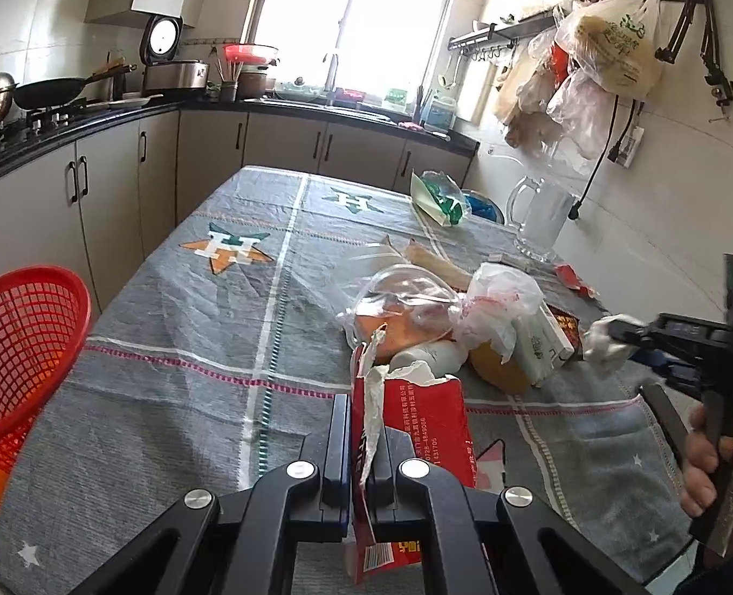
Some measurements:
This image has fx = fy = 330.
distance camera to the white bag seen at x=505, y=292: 209 mm
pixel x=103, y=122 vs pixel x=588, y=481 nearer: Pixel x=588, y=481
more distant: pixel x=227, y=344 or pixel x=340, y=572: Pixel x=227, y=344
